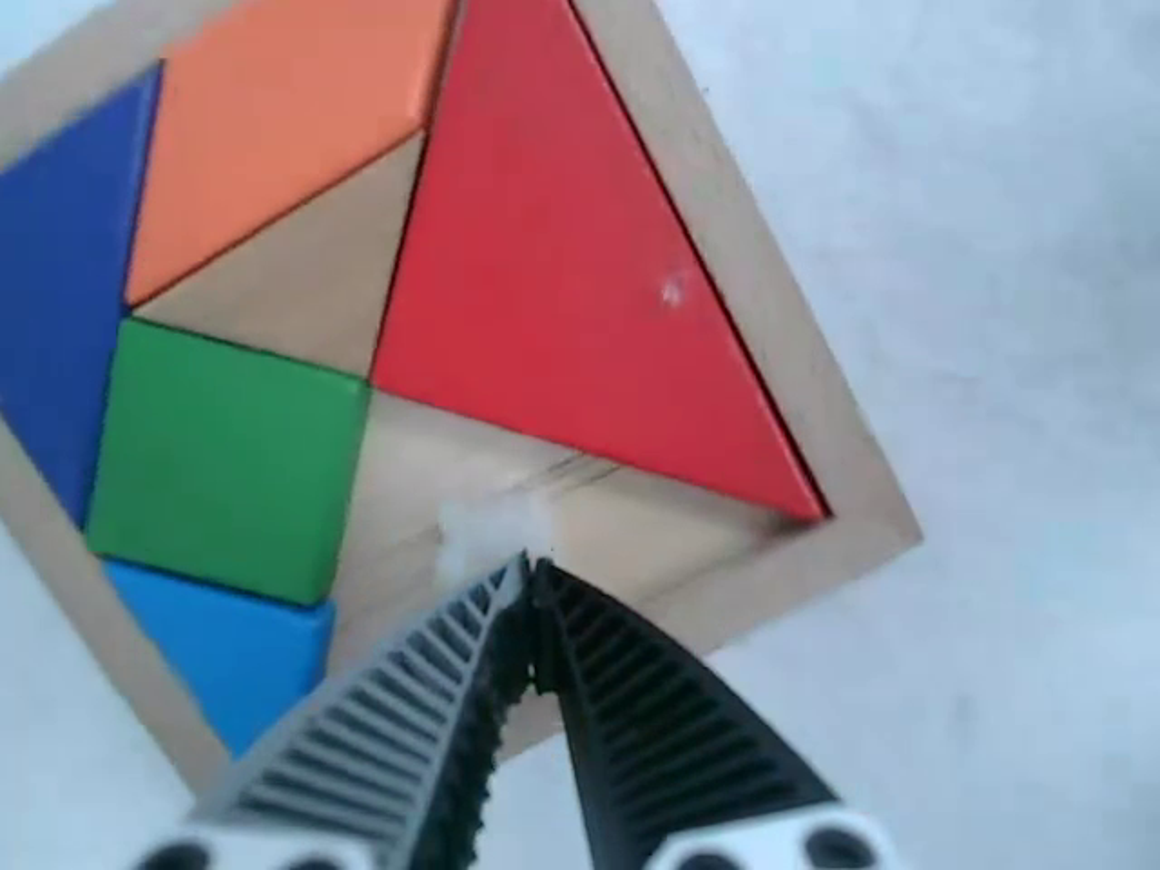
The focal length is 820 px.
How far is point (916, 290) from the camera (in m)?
0.114
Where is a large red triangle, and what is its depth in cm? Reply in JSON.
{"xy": [560, 309], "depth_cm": 11.0}
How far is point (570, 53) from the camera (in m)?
0.102
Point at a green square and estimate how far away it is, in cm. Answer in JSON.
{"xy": [225, 454], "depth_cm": 11.5}
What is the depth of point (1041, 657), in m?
0.127
